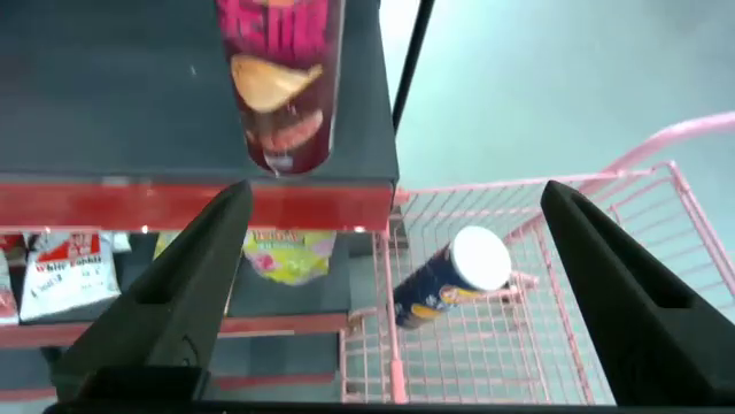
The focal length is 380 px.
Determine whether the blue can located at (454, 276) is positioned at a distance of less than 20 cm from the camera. No
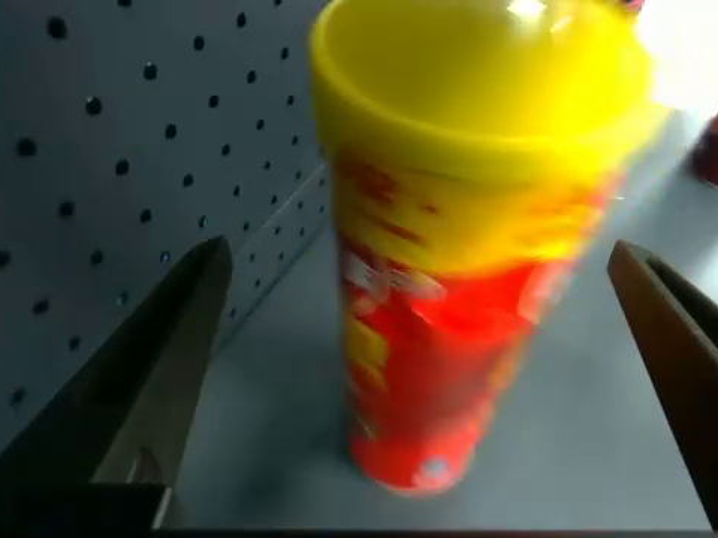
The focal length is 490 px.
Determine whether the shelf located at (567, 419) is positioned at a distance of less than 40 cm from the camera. Yes
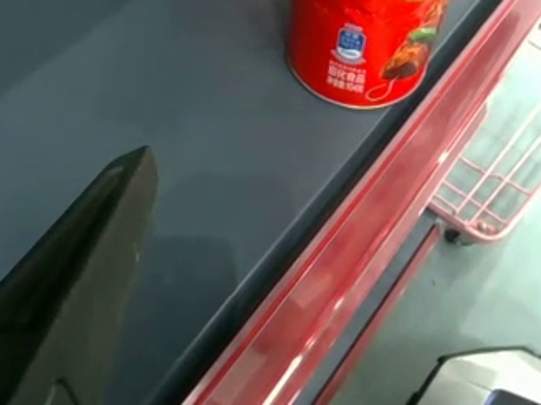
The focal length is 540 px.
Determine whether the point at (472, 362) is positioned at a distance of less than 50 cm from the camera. No
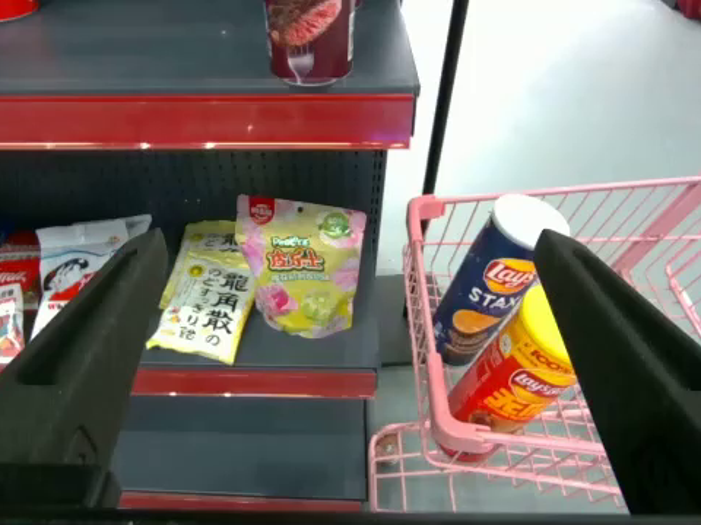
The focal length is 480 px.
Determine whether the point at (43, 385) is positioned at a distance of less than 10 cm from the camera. Yes
